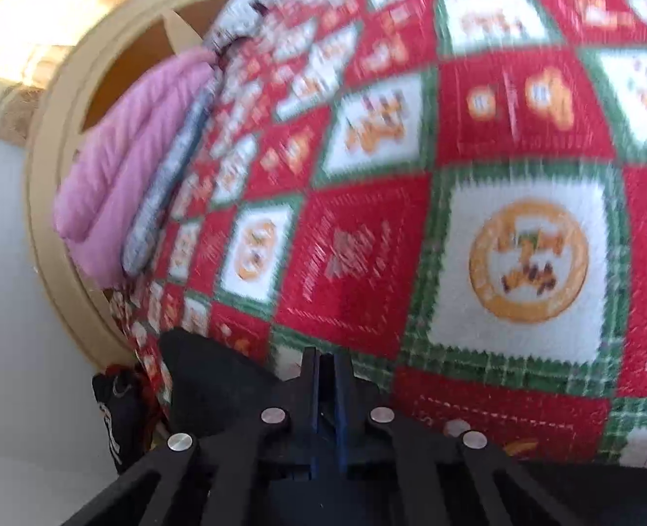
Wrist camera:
**Question:** The point at (448, 383) is how far from the camera, in millimetres? Return JSON.
**Answer:** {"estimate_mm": 103}

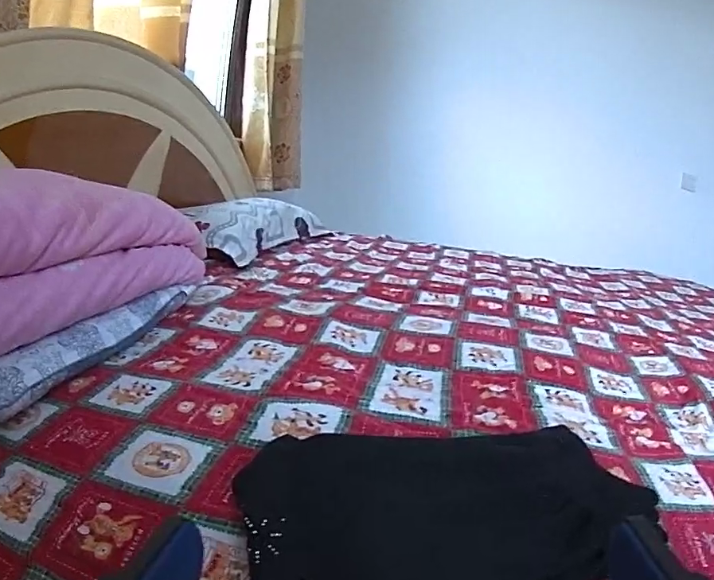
**Question:** The red patterned bedspread near (497, 348) is how far from the camera, in millimetres? Return JSON.
**Answer:** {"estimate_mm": 659}

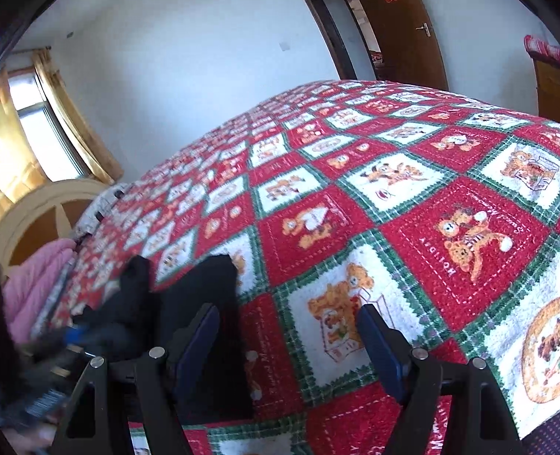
**Question:** The point at (156, 86) is how far from the camera, in millimetres? Return JSON.
**Answer:** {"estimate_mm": 1693}

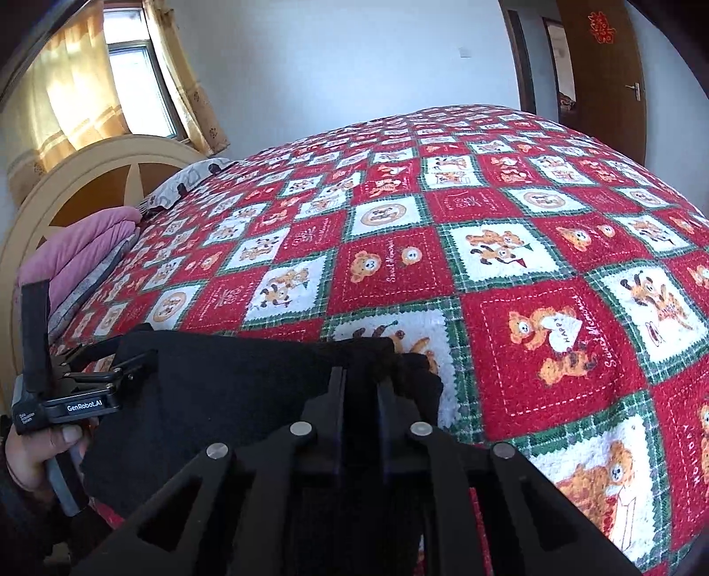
**Question:** The patterned pillow near (191, 182) is how far from the camera, in millimetres? Return JSON.
**Answer:** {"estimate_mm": 982}

